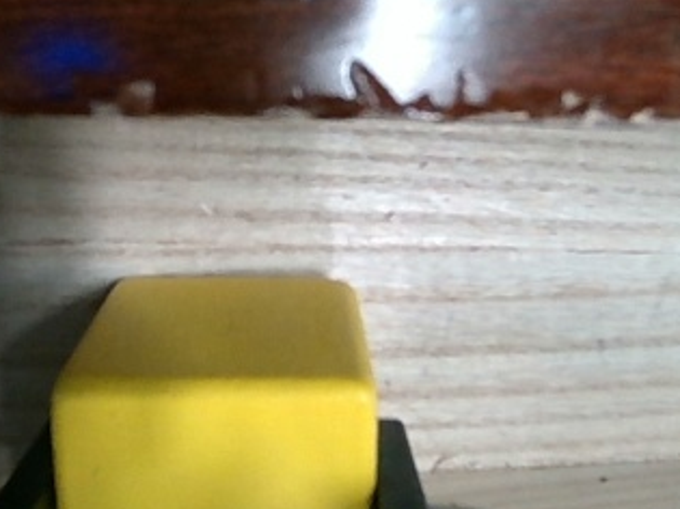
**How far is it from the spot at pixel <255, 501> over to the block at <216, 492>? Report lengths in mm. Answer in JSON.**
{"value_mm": 6}

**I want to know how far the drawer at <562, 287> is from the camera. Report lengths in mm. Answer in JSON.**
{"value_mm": 196}

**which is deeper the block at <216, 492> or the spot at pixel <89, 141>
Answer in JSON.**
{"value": "spot at pixel <89, 141>"}

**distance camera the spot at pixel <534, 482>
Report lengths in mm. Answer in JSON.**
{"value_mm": 206}

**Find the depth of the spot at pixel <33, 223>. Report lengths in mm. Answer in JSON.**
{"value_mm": 162}

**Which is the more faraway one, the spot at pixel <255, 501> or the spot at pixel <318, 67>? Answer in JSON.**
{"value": "spot at pixel <255, 501>"}

